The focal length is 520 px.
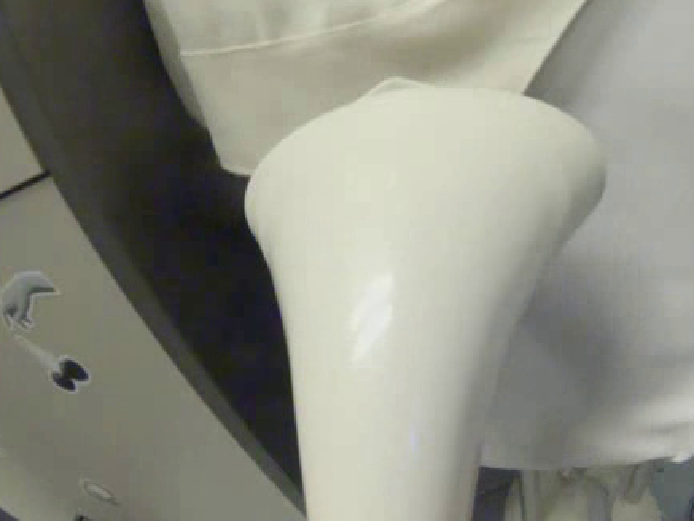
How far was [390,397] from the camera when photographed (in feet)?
0.301

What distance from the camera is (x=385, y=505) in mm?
88

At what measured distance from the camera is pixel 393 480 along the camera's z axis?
0.292ft

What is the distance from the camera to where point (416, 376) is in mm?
92
